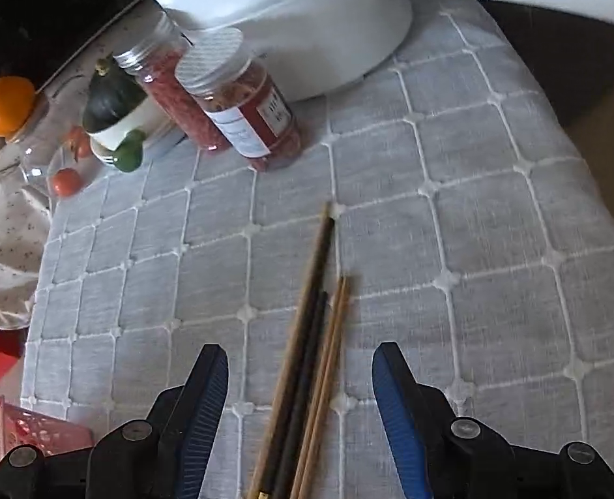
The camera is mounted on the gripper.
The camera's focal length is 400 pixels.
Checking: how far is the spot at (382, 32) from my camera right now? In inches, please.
12.3 inches
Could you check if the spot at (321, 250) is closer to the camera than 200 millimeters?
no
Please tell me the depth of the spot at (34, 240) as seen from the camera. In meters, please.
0.607 meters
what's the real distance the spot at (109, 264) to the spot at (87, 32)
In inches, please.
13.3 inches
